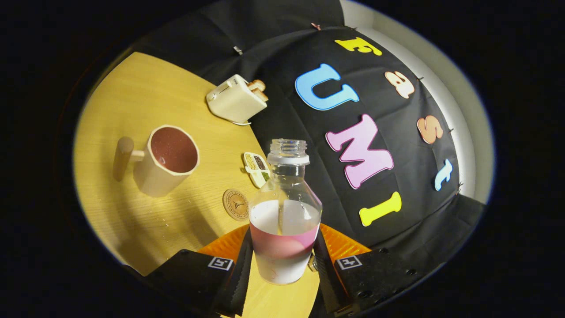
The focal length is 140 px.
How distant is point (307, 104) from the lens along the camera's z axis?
2.288 ft

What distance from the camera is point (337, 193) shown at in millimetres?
711

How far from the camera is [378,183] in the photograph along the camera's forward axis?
26.23 inches

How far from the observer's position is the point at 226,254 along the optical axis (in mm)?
78

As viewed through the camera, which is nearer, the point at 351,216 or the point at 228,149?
the point at 228,149

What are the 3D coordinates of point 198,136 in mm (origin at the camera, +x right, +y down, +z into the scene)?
(-255, -95, 356)

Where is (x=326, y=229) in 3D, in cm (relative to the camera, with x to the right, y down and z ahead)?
(3.8, 7.1, 12.0)

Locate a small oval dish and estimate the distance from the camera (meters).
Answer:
[257,168], 0.493 meters

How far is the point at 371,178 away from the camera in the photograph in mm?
672

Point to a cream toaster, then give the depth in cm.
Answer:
(236,99), 42.1 cm

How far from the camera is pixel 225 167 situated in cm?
38.8

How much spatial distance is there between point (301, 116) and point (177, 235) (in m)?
0.739

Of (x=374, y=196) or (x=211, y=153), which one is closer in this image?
(x=211, y=153)

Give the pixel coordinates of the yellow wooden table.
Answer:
(132, 97)

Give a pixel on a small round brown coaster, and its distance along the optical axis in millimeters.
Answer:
(236,204), 321 millimeters

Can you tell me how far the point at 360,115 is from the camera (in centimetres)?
65.3

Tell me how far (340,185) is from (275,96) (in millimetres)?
658

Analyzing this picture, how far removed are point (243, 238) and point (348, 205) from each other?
727mm

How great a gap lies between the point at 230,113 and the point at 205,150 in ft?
0.726

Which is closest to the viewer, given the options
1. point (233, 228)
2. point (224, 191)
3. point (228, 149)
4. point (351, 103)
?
point (233, 228)

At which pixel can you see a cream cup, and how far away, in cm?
(165, 161), 17.5 cm

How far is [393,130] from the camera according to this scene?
0.625 m
